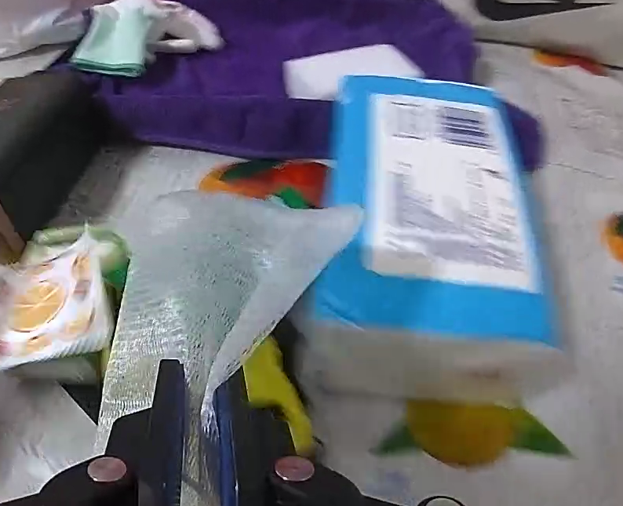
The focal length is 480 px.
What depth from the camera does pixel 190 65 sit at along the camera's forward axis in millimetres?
379

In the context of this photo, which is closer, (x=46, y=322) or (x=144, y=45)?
(x=46, y=322)

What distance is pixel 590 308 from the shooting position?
0.223 metres

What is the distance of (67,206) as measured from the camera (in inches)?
10.94

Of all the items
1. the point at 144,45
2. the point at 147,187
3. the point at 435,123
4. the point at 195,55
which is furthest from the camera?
the point at 195,55

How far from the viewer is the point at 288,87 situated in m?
0.315

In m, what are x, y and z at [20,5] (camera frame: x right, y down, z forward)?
(-0.290, -0.265, 0.389)

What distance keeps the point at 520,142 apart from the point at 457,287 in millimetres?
169

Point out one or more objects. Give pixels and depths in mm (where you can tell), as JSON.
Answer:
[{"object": "translucent white mesh pouch", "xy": [222, 267]}, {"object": "orange-print packet", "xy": [41, 314], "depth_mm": 178}, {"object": "purple towel", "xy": [269, 87]}]

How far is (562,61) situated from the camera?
1.307ft

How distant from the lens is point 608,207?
0.270 m

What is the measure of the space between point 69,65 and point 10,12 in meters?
0.145

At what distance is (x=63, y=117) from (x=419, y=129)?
208mm

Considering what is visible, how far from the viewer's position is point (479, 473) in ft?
0.567

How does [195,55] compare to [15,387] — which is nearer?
[15,387]

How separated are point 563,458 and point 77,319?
0.211m

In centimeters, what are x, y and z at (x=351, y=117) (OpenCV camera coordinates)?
(2.1, -6.5, 22.7)

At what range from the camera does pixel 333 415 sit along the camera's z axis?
7.56 inches
